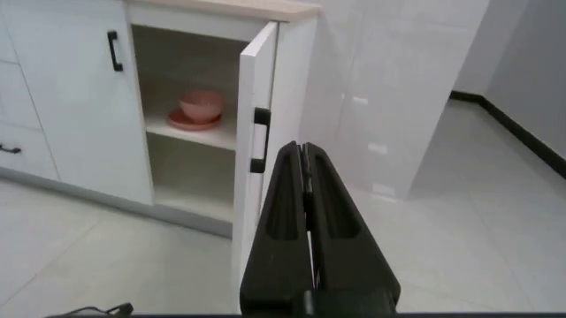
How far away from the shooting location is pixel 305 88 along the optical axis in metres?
1.350

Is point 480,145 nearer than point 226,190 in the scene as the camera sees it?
No

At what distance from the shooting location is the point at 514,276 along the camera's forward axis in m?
1.119

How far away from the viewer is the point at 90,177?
3.399ft

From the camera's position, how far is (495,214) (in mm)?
1391

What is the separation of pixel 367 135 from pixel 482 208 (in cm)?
67.6

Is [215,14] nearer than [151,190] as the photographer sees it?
Yes

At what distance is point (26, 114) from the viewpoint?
3.176 feet

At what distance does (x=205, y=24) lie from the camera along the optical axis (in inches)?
27.67

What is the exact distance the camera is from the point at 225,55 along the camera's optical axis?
1.197 meters

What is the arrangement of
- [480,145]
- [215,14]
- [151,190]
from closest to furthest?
1. [215,14]
2. [151,190]
3. [480,145]

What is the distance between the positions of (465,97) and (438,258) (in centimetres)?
196.2

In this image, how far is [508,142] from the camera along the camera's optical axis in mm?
1995

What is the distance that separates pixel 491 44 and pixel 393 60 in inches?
68.41

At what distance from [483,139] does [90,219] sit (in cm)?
232.8

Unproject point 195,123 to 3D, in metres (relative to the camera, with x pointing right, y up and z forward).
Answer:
(-0.281, 0.118, 0.927)

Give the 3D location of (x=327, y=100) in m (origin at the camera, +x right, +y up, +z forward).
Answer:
(0.208, 0.279, 1.355)

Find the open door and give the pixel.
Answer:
(256, 132)
